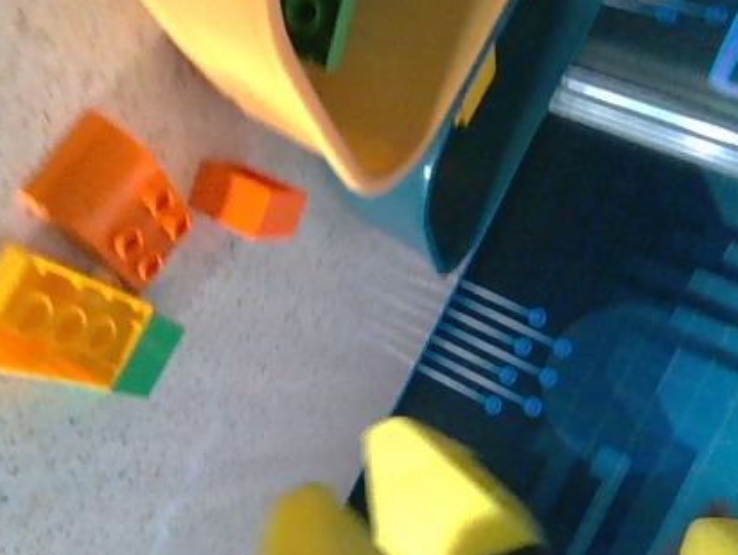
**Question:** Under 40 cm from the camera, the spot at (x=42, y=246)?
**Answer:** Yes

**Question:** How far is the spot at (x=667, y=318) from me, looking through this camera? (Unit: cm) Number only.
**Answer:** 77.3

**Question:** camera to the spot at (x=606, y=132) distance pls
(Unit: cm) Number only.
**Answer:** 82.9

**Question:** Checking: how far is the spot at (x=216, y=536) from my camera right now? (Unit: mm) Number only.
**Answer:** 445

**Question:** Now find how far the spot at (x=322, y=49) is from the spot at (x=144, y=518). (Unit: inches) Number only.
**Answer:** 9.5

